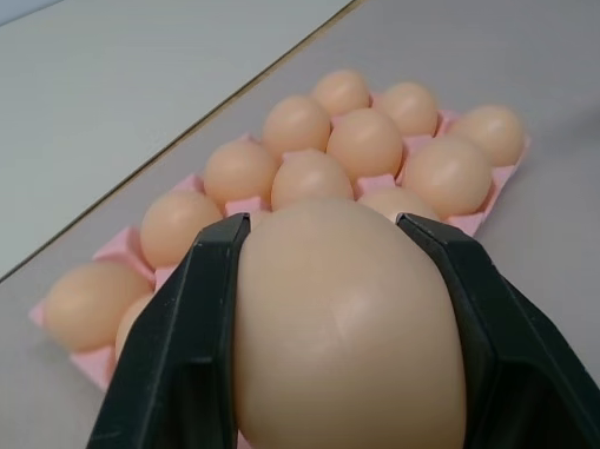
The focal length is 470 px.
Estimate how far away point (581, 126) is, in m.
0.275
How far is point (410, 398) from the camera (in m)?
0.064
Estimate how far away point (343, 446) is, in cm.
6.3
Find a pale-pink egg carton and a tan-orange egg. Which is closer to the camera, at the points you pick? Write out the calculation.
Pale-pink egg carton: pixel (123, 248), depth ≈ 19.8 cm
Tan-orange egg: pixel (86, 303), depth ≈ 16.5 cm
Depths: 16.5 < 19.8
Answer: tan-orange egg
